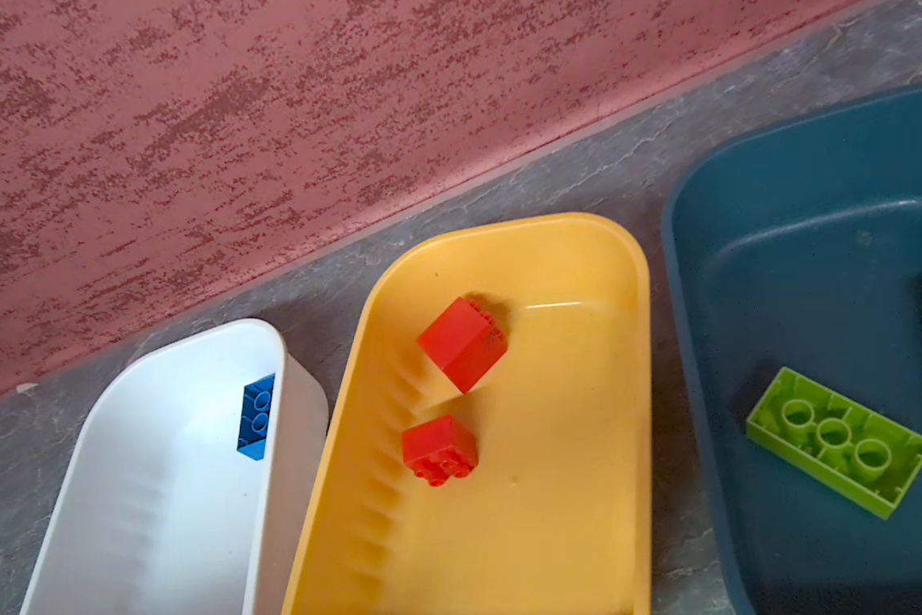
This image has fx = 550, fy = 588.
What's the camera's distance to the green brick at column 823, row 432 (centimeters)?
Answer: About 24.5 cm
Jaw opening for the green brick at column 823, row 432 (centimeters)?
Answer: About 3.7 cm
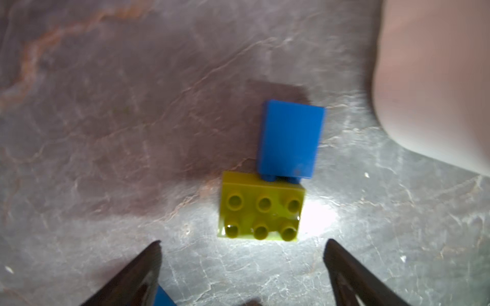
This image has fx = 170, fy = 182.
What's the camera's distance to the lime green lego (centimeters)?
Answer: About 9.5 cm
